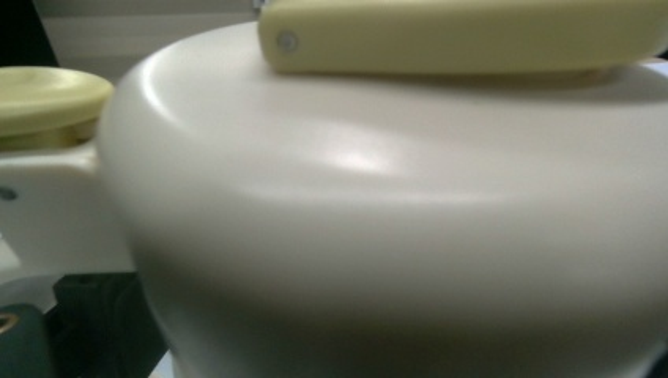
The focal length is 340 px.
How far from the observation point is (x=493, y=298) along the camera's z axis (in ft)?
0.139

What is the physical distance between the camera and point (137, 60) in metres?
1.222

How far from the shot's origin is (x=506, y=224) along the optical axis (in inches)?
1.69

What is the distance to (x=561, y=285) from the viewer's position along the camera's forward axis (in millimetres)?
42

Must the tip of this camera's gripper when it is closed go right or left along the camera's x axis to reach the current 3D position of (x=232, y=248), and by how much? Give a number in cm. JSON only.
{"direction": "left", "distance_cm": 2.5}

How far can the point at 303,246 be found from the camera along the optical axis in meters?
0.045

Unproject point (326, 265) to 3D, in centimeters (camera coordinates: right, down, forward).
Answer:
(-0.1, 1.0, 4.4)

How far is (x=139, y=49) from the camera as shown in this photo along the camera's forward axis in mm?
1200

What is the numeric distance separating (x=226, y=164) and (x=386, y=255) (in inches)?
1.02

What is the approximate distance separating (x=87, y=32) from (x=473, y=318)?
1.474 m

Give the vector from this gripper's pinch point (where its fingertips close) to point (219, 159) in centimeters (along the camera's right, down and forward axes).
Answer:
(-2.7, -1.1, -6.3)

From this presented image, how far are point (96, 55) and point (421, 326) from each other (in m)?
1.480

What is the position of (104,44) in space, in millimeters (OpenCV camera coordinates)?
(-783, -494, 1163)

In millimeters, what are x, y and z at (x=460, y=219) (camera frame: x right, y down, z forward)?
(16, 4, 43)

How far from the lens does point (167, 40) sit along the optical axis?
3.970ft

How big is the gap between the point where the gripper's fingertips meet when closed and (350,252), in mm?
69

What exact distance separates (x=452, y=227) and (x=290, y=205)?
0.021 meters

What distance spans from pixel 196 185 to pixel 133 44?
4.648 ft

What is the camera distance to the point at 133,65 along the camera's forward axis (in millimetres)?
1223

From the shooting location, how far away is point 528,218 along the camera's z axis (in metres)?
0.043
